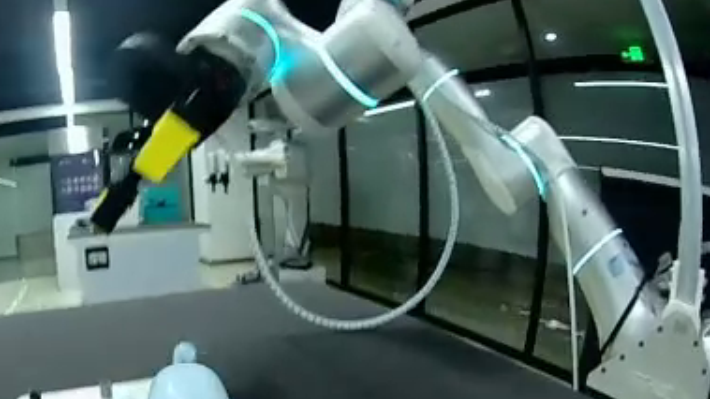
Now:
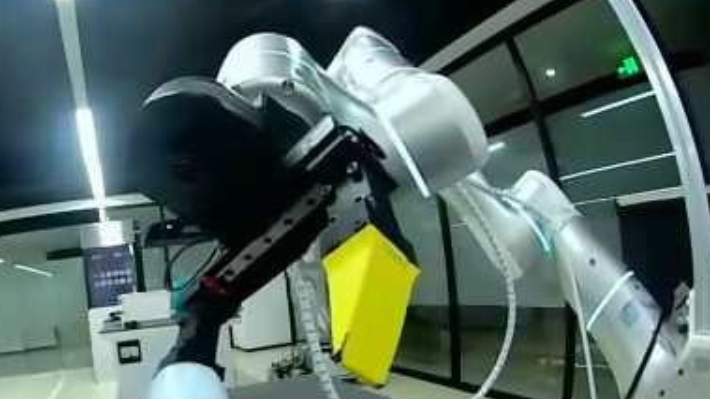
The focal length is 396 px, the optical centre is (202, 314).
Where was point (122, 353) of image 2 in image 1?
[90, 259]
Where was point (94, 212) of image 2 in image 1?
[63, 119]
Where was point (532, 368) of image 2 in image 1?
[494, 312]
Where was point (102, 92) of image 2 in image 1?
out of view
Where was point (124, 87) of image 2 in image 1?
out of view
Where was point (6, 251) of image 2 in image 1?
out of view
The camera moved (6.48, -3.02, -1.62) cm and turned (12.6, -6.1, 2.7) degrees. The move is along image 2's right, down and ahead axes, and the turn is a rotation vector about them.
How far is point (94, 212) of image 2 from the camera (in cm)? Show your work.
Same point in image 1: (63, 119)
Lens distortion: too large to triangulate
Depth ≈ 497.3 cm
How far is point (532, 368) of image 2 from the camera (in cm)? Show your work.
Same point in image 1: (494, 312)
Lens distortion: too large to triangulate
Depth ≈ 174.8 cm
